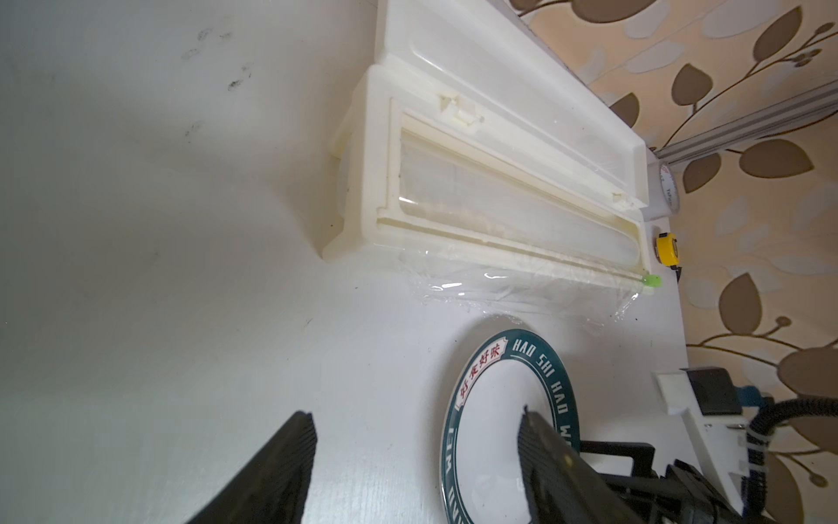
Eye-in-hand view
Give me the fingertip distance to the plate at [513, 375]. Round it.
Answer: approximately 21 centimeters
